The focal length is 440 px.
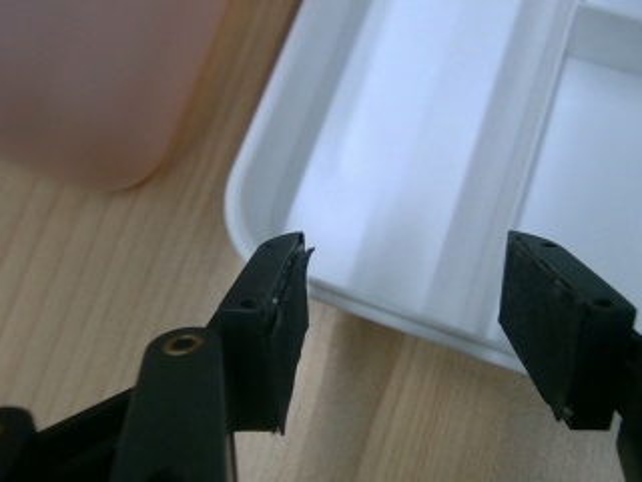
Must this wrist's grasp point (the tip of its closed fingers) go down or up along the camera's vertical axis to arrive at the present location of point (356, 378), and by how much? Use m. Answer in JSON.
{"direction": "down", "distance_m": 0.037}

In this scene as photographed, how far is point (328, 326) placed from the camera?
0.15 metres

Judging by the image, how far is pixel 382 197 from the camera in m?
0.15

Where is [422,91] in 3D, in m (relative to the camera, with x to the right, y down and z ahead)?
(0.037, -0.054, 0.155)

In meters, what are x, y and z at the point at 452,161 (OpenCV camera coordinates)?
(0.046, -0.028, 0.149)

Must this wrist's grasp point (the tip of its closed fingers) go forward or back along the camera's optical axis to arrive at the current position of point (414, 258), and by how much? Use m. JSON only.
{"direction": "forward", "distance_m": 0.034}

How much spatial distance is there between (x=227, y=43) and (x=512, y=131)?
112mm

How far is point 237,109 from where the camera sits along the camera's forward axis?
16.4cm

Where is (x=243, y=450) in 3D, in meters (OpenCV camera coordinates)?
(-0.025, 0.068, 0.143)

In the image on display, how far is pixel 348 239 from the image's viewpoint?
15.0 cm

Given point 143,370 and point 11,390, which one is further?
point 11,390

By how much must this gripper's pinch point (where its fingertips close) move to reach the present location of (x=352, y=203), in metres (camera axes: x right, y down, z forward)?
(-0.009, -0.020, 0.040)

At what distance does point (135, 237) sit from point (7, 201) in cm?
5.3

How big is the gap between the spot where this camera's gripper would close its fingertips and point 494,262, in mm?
48

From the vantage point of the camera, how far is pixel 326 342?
0.14 m

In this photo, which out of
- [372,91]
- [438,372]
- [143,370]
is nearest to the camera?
[143,370]

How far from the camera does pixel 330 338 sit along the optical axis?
0.14 meters

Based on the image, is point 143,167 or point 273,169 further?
point 143,167

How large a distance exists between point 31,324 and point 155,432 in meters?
0.14

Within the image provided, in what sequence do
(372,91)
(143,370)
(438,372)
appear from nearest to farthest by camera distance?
(143,370) < (438,372) < (372,91)

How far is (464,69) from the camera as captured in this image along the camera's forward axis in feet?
0.51

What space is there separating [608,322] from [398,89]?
11.7 centimetres

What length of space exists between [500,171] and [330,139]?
6.1 centimetres

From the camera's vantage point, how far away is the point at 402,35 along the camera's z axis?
16.0 centimetres

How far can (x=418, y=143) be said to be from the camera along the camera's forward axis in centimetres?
15.2

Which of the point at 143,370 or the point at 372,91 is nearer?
the point at 143,370

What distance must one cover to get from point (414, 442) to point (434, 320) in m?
0.04
